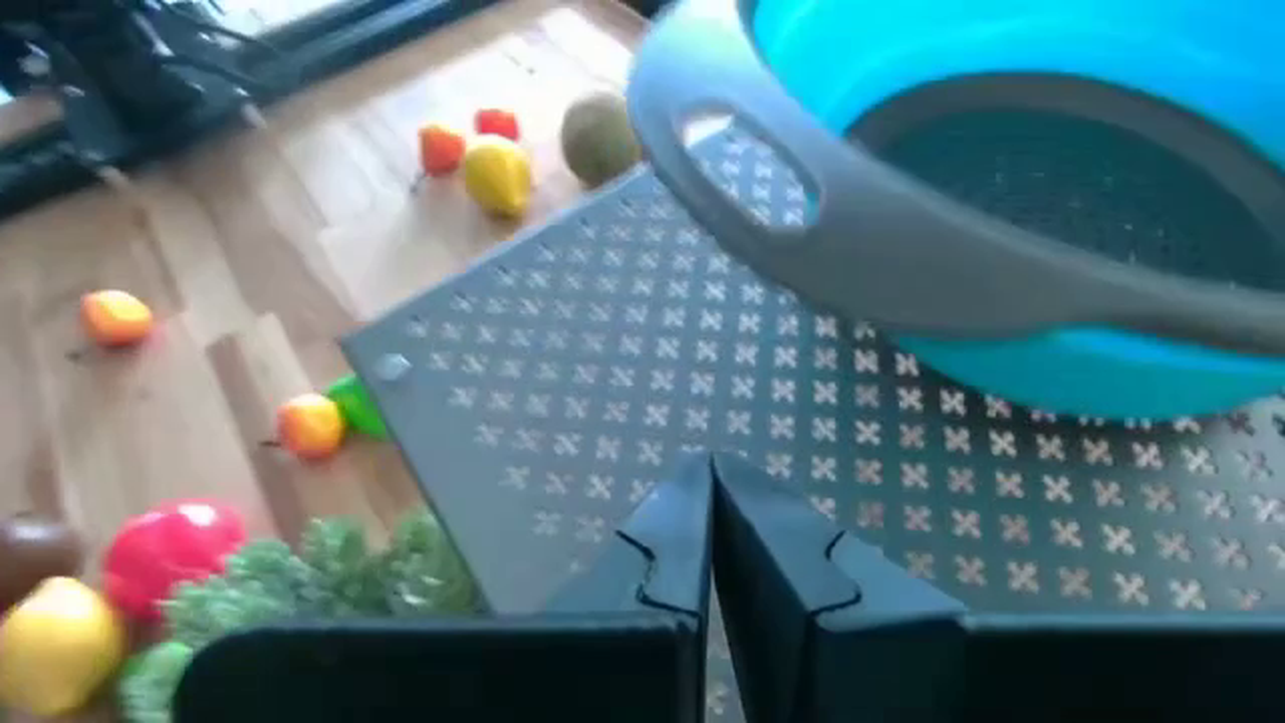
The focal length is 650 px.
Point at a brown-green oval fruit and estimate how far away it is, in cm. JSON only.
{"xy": [599, 143], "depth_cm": 40.2}
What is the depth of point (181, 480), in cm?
33.8
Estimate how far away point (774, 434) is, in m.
0.171
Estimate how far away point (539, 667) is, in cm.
3.4
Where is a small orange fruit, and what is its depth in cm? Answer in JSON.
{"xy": [113, 312], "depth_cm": 38.5}
